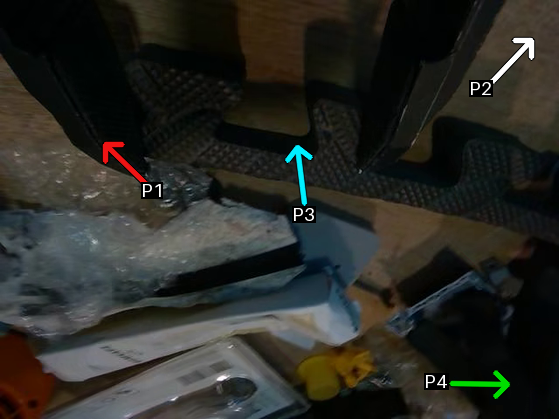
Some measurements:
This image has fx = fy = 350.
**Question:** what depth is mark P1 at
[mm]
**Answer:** 82

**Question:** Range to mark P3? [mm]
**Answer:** 111

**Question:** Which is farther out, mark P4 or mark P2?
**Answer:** mark P4

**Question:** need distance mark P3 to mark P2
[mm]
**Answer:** 87

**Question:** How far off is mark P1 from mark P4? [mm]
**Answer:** 180

